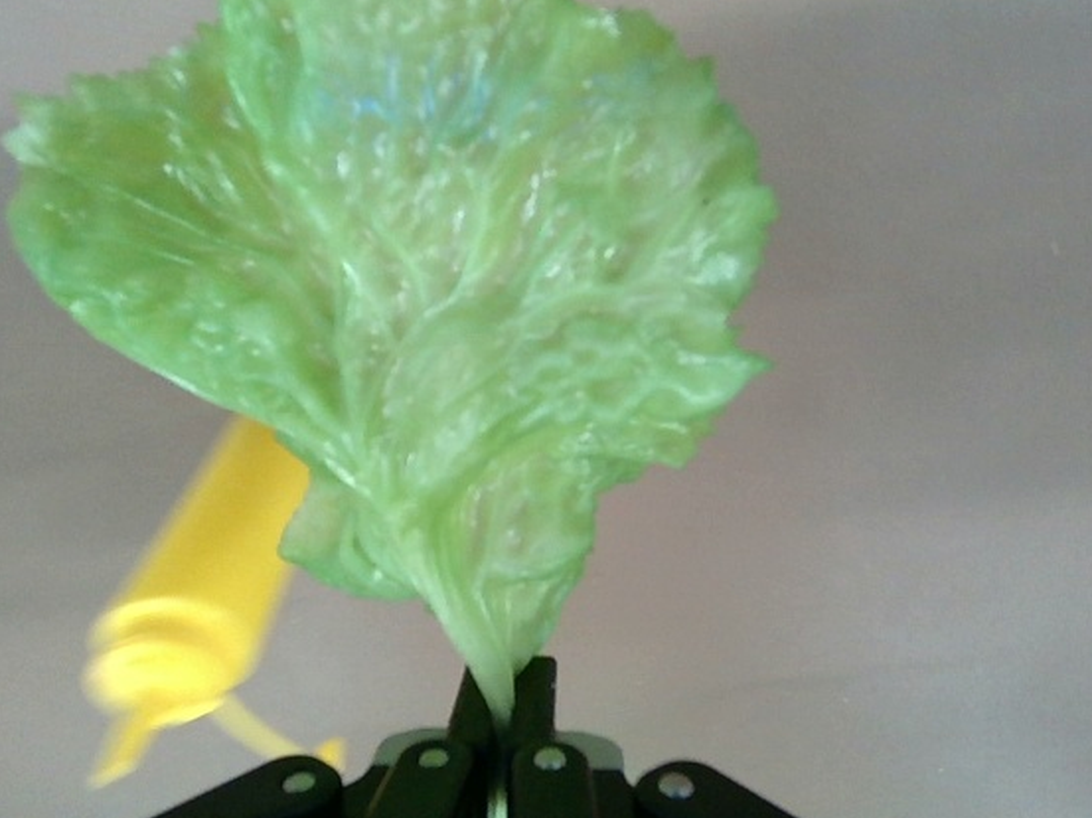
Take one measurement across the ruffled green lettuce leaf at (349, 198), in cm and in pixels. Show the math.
Physical size ~ 10.0 cm
Edge pixels: (162, 58), (690, 453)
Apparent size = sqrt((690 - 162)**2 + (453 - 58)**2) = 659 px
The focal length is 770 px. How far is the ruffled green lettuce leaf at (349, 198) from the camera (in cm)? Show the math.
Depth = focal length * physical size / apparent size = 770 * 10.0 / 659 = 11.7 cm
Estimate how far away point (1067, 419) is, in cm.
38.0
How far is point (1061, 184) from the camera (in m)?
0.32
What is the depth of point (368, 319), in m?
0.11
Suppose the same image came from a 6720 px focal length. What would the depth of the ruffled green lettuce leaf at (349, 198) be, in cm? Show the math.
Depth = focal length * physical size / apparent size = 6720 * 10.0 / 659 = 102.0 cm
